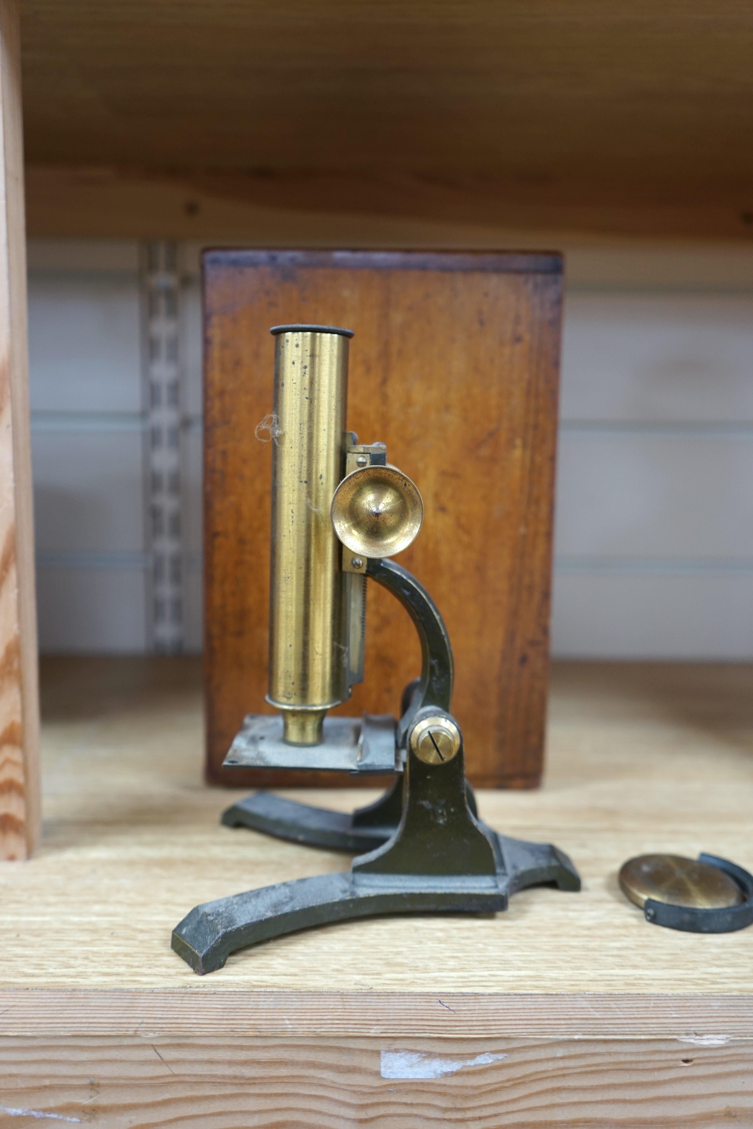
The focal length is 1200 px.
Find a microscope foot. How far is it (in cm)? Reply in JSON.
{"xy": [323, 908], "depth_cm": 46.8}
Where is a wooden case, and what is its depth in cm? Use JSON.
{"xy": [443, 436], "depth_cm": 59.6}
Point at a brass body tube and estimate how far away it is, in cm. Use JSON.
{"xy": [307, 532], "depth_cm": 47.2}
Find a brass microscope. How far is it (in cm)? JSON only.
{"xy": [322, 673], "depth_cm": 47.9}
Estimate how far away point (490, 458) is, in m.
0.599
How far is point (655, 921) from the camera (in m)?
0.479
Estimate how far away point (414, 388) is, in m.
0.593
